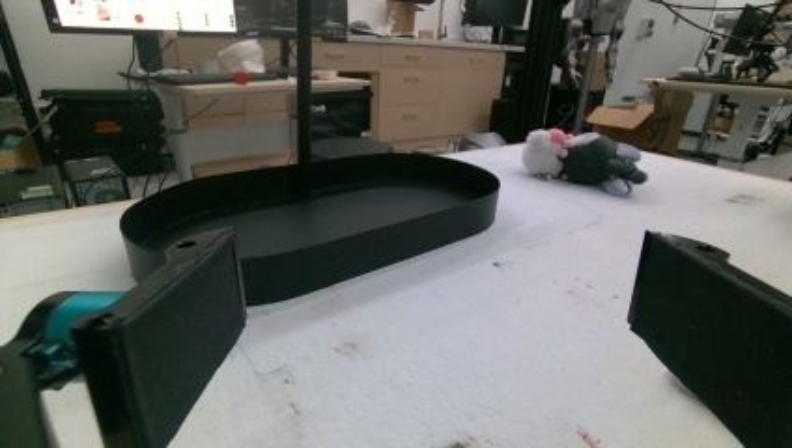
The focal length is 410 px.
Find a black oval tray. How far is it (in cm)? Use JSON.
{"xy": [309, 224], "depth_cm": 32.8}
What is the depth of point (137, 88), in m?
2.323
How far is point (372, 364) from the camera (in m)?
0.186
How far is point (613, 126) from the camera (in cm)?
209.5
